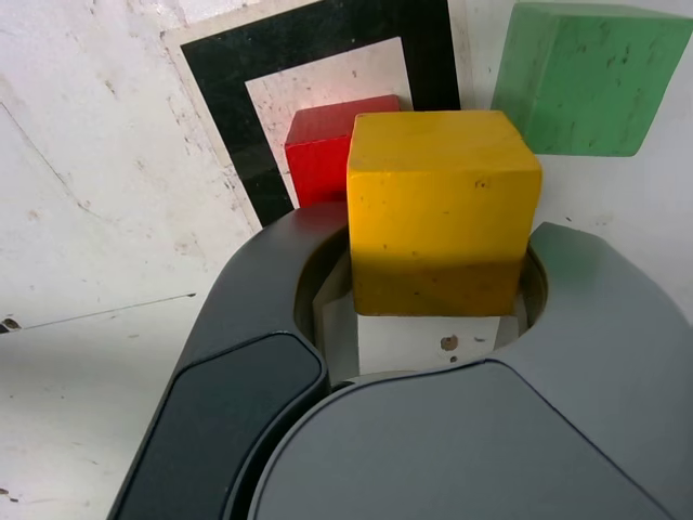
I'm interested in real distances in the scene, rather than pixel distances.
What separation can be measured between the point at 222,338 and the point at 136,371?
228 mm

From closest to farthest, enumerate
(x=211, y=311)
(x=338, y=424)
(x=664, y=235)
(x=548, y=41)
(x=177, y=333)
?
1. (x=338, y=424)
2. (x=211, y=311)
3. (x=548, y=41)
4. (x=664, y=235)
5. (x=177, y=333)

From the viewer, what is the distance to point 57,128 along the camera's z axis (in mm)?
175

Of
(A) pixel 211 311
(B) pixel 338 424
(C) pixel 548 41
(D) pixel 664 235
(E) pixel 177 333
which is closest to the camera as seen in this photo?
(B) pixel 338 424

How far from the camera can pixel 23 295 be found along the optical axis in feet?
0.759

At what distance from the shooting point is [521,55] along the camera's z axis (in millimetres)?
140

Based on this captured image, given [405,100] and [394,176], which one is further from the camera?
[405,100]

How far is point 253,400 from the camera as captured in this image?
0.217ft

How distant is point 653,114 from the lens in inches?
5.16

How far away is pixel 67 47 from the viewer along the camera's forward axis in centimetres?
15.6

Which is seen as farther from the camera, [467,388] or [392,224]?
[392,224]

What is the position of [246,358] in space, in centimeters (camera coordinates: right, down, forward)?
(-1.7, 1.7, 7.3)

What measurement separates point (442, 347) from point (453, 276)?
168 mm

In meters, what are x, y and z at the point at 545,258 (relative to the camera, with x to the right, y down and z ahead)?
(0.042, 0.000, 0.088)

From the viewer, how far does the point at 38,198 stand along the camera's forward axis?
0.195 metres

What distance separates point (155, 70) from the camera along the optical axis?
0.162 metres

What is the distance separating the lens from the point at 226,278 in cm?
9.2

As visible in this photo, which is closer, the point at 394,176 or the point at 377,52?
the point at 394,176

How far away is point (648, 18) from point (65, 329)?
301mm

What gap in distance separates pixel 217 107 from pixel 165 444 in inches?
5.59

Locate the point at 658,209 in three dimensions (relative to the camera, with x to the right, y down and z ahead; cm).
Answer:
(14.8, -2.4, 19.6)

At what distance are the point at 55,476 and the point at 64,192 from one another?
0.928 feet

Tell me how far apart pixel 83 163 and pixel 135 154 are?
0.97 inches
